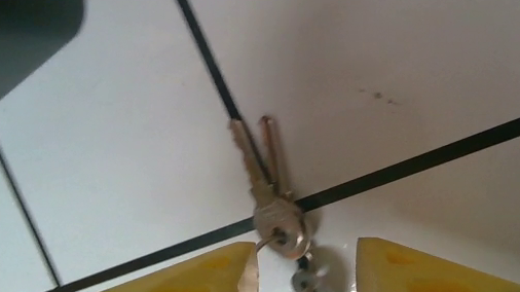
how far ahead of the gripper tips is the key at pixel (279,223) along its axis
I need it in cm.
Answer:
Roughly 1.9 centimeters.
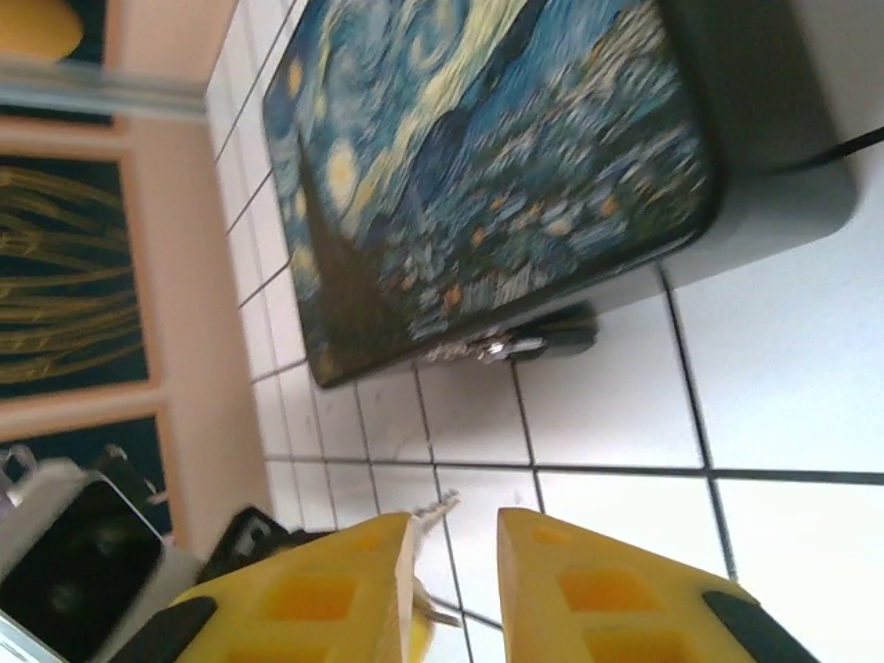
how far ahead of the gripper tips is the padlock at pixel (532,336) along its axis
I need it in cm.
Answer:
Roughly 13.1 centimeters.
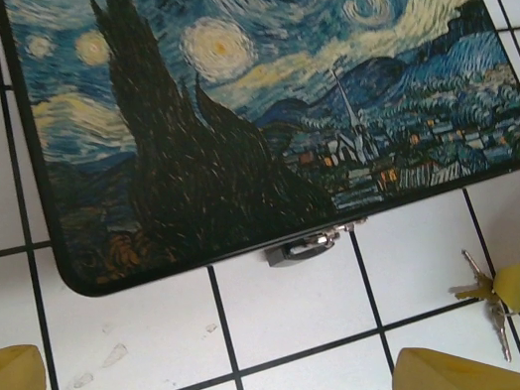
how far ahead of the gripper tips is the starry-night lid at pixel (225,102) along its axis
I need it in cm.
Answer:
Roughly 10.6 centimeters.
